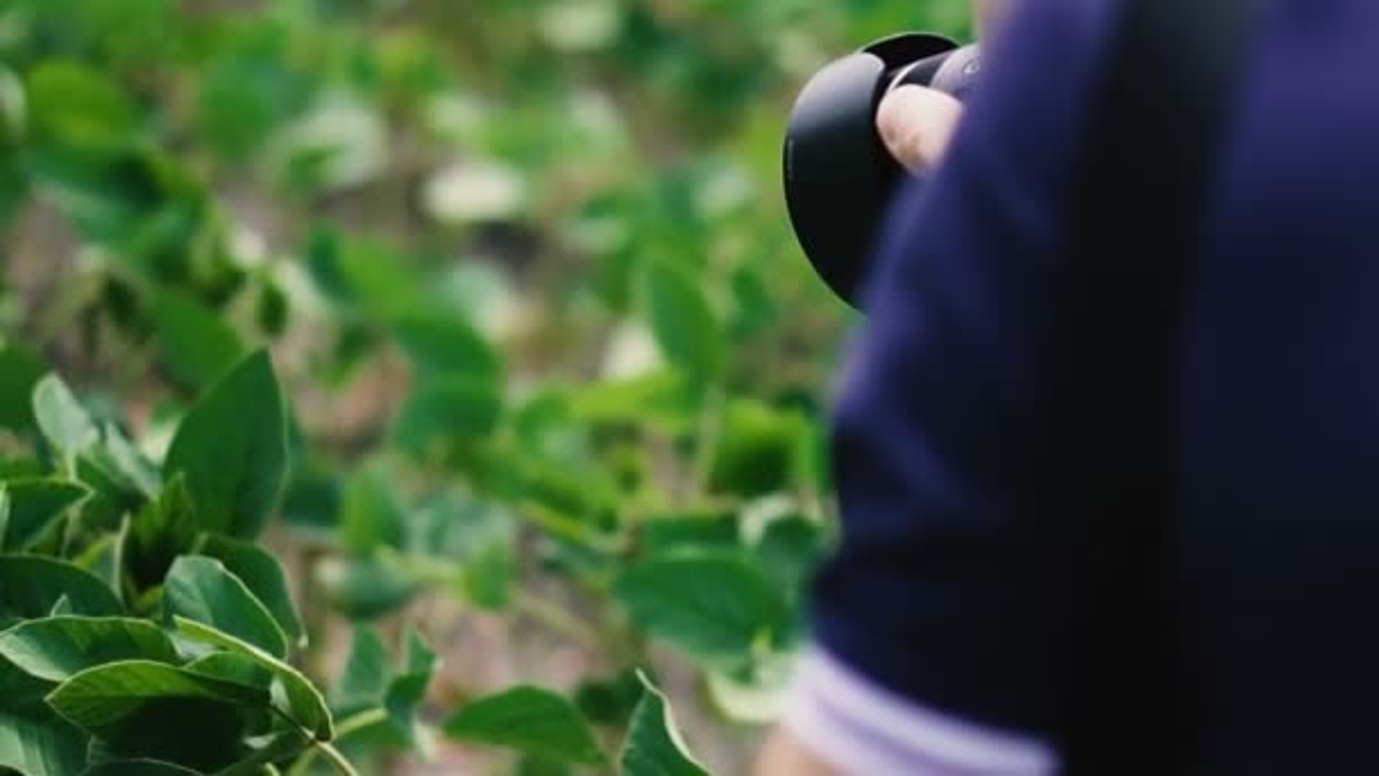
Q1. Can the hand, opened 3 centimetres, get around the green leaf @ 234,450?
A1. nope

